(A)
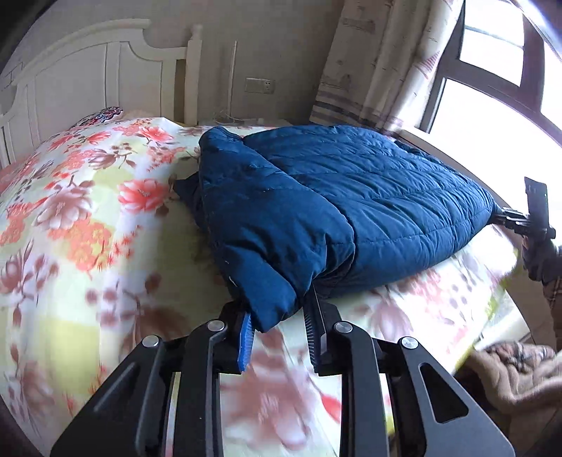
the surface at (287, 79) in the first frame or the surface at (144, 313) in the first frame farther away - the surface at (287, 79) in the first frame
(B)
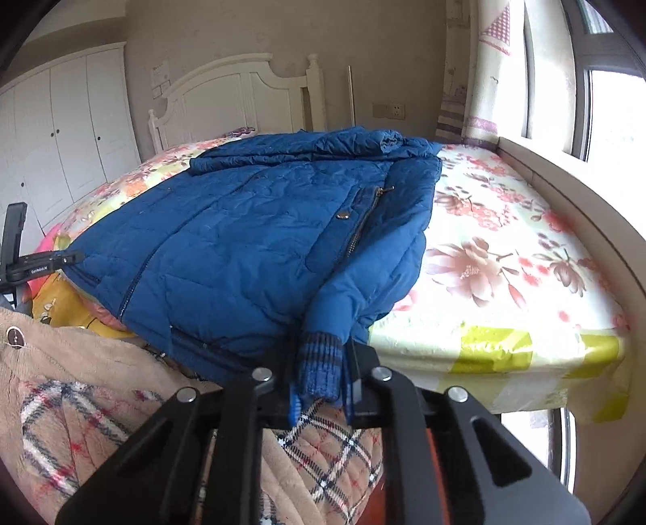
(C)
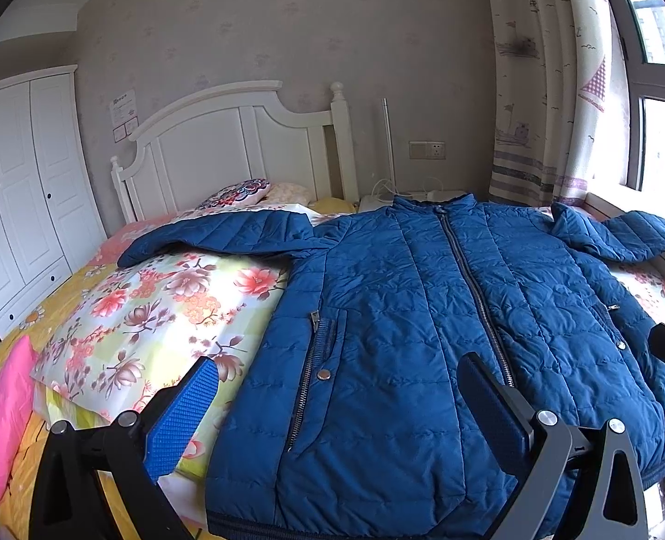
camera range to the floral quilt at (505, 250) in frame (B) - 0.194 meters
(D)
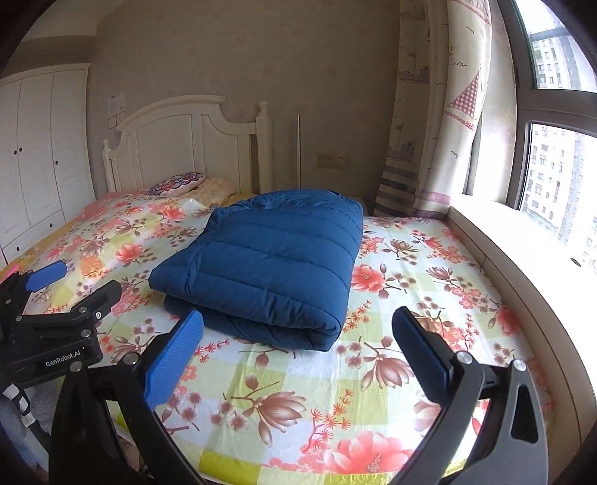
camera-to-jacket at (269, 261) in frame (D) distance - 0.252 meters
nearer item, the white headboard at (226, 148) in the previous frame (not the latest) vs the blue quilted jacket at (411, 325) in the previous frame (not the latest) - the blue quilted jacket
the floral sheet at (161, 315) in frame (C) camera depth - 0.342 meters
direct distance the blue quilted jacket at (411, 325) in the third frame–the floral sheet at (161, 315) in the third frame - 0.324 meters
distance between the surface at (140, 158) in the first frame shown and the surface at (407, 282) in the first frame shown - 0.404 meters
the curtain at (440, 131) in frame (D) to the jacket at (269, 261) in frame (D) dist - 0.549 meters
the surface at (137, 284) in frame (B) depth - 0.182 meters
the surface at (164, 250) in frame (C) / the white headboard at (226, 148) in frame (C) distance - 0.977 meters
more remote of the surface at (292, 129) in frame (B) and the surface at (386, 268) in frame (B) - the surface at (292, 129) in frame (B)
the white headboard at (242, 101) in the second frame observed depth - 1.240 meters
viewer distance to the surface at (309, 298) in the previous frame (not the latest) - 0.365 meters
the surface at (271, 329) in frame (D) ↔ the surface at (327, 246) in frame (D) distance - 0.119 meters
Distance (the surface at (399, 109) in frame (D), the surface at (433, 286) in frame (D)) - 0.829 meters
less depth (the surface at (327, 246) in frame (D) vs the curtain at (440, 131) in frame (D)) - the surface at (327, 246) in frame (D)
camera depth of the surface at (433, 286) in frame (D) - 0.350 meters
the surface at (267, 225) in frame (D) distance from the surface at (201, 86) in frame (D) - 1.363 meters
